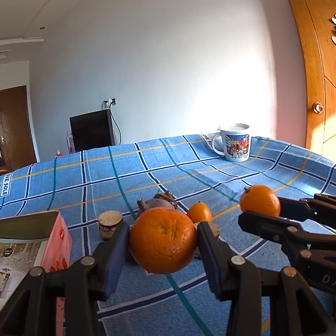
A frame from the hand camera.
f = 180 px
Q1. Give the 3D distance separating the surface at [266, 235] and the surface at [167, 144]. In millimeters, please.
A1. Just about 433 mm.

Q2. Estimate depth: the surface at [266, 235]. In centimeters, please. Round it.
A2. It's 11 cm away.

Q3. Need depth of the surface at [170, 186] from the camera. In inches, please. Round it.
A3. I'd say 14 in.

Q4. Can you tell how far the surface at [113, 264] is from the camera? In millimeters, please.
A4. The depth is 74 mm.

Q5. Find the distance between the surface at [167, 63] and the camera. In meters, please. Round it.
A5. It's roughly 1.27 m from the lens.

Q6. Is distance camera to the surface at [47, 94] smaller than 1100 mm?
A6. No

